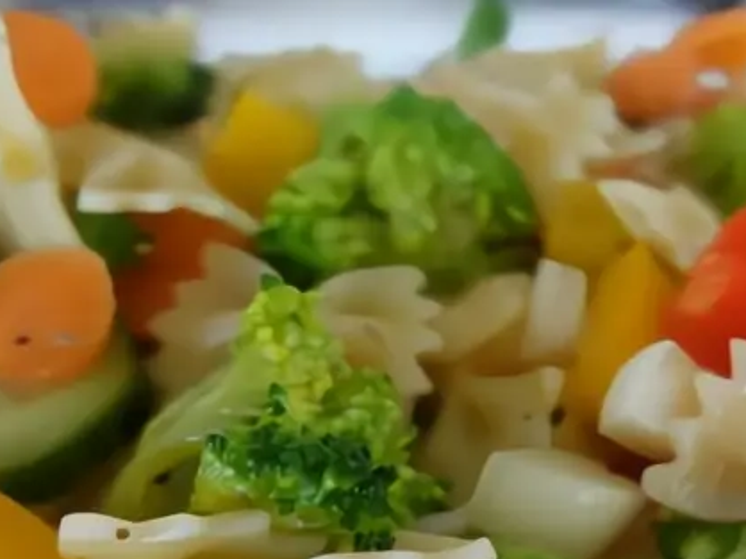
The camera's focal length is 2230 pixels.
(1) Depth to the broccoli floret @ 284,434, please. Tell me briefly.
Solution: I'd say 27.2 centimeters.
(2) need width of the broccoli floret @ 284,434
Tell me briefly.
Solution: Around 3.4 centimeters, I'd say.
